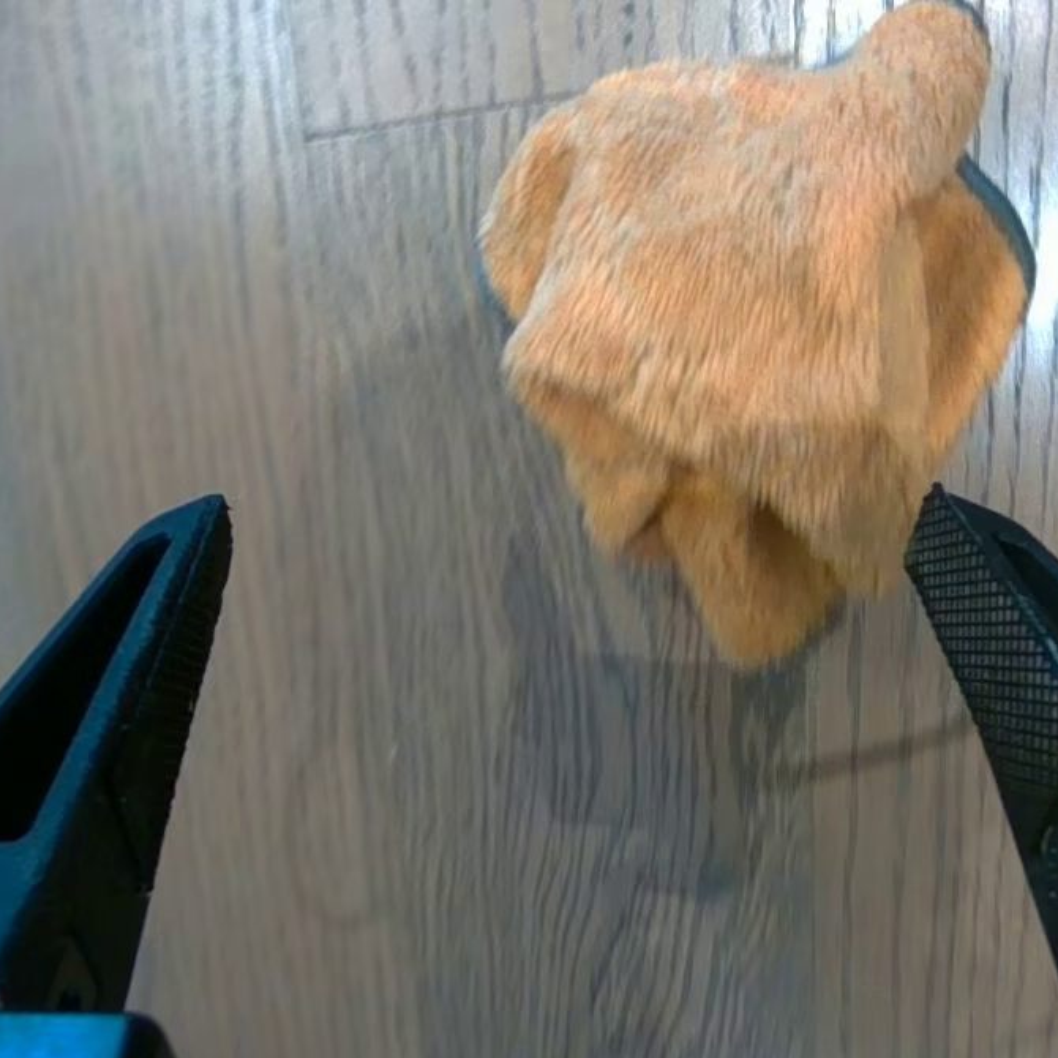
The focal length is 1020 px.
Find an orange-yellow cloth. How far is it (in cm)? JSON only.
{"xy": [755, 250], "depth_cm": 17.7}
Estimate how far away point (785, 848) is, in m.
0.29
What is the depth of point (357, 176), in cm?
27.5
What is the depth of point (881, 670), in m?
0.26
